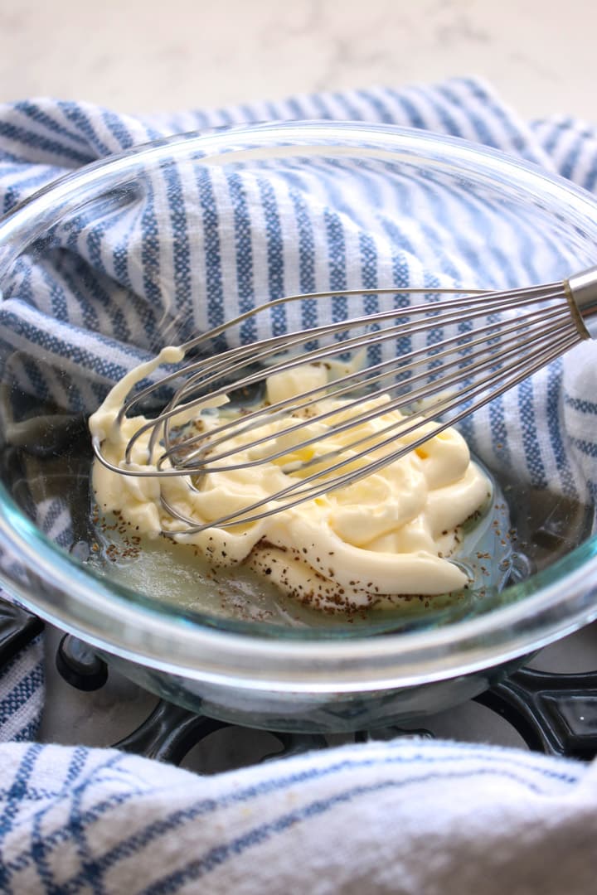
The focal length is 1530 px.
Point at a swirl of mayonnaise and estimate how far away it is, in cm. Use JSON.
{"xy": [323, 527], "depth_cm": 44.5}
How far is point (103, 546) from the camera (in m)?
0.47
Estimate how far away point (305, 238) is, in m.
0.51
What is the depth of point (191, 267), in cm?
51.2
